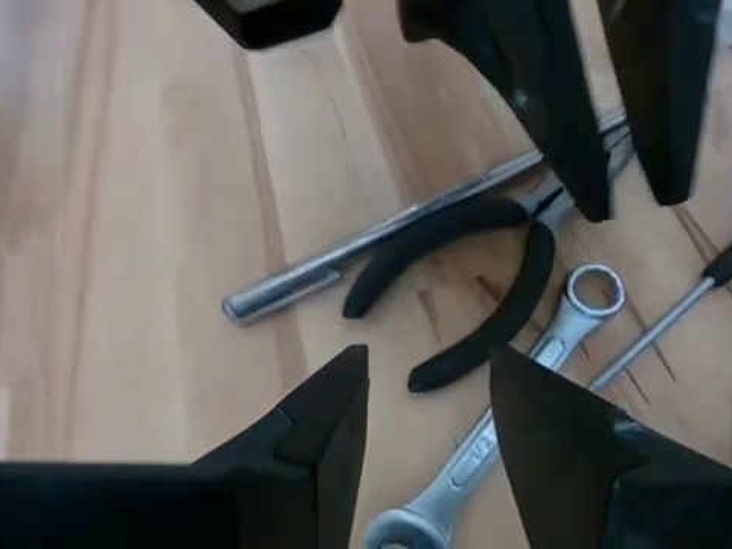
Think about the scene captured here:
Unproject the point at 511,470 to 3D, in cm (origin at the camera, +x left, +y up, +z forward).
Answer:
(-2.7, -3.7, 9.1)

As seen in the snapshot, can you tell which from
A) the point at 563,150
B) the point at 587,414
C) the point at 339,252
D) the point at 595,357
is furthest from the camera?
the point at 339,252

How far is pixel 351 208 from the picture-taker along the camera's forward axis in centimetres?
20.0

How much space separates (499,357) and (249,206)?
0.447ft

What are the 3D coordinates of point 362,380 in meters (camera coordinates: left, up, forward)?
(0.001, -0.019, 0.087)

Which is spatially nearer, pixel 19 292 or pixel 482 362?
pixel 482 362

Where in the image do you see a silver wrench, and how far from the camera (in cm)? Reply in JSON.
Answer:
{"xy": [471, 459], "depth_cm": 15.1}

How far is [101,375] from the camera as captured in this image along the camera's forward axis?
176mm

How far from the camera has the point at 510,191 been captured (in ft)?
0.644

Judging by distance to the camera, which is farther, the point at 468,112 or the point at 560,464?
the point at 468,112

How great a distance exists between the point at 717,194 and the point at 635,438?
17.0 cm

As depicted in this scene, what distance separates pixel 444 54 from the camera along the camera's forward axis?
235 millimetres

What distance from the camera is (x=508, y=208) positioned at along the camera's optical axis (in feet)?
0.603

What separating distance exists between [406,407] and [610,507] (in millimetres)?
105

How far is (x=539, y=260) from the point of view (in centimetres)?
17.6

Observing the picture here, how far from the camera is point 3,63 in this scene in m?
0.255

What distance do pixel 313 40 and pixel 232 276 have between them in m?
0.132

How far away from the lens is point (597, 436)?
0.064 metres
